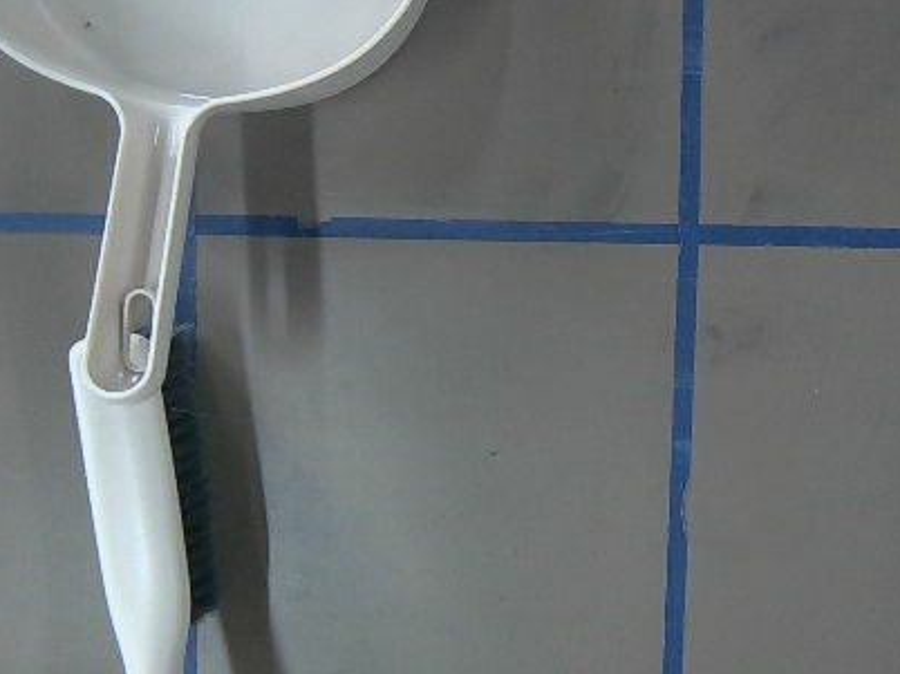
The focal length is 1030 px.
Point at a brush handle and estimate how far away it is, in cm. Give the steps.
Pixel: (124, 433)
Edge pixels: (112, 618), (188, 609)
Size in the image = √((188 - 112)² + (618 - 609)²) = 77 px
Real size ≈ 3.3 cm
Depth = focal length × real size / size in the image = 1030 × 3.3 / 77 = 44.1 cm
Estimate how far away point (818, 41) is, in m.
0.493
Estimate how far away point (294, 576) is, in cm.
51.5
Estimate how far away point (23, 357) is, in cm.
50.6
